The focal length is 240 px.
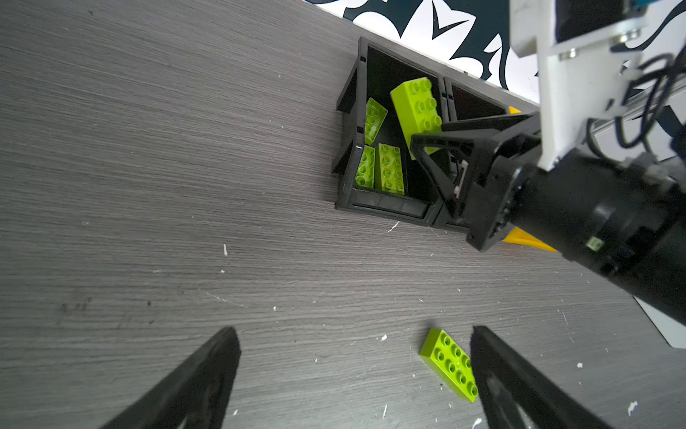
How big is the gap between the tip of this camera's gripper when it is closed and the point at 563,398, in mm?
64

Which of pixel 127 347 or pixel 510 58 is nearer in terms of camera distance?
pixel 127 347

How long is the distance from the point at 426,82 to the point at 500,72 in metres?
0.456

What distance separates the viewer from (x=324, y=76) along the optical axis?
343mm

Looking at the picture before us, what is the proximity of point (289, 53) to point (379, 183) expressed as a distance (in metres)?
0.213

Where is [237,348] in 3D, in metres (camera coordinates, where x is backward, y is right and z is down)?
(-0.099, -0.047, 0.055)

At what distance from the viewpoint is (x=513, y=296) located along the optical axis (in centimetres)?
34.1

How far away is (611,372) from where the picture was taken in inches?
14.40

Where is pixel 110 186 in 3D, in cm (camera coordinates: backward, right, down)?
(-20.4, -20.6, -1.4)

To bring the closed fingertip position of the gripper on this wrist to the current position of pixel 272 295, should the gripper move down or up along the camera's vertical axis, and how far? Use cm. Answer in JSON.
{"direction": "down", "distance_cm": 2.8}

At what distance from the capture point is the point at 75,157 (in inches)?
7.92

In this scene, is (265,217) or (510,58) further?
(510,58)

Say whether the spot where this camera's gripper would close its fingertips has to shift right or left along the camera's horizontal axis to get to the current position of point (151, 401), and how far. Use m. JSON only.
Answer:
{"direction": "left", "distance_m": 0.049}

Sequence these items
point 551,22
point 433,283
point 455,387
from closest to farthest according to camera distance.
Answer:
point 551,22
point 455,387
point 433,283

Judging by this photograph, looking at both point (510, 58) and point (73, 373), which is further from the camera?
point (510, 58)

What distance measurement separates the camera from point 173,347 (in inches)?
7.28

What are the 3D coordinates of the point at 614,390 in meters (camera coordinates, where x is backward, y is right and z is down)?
(-0.356, 0.390, 0.258)

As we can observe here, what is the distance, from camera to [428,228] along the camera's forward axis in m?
0.321

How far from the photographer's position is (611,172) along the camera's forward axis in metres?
0.128

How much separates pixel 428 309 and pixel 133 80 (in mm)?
388

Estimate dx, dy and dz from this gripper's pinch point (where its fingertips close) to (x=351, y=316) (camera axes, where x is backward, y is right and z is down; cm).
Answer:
(-15.0, 0.1, 5.5)

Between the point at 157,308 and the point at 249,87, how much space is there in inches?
9.24

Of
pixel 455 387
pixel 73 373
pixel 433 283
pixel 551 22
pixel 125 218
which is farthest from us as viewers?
pixel 433 283

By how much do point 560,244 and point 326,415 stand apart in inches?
8.64

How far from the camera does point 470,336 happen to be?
0.949 feet

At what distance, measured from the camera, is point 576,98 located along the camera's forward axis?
0.128 m

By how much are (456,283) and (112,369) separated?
33.5 cm
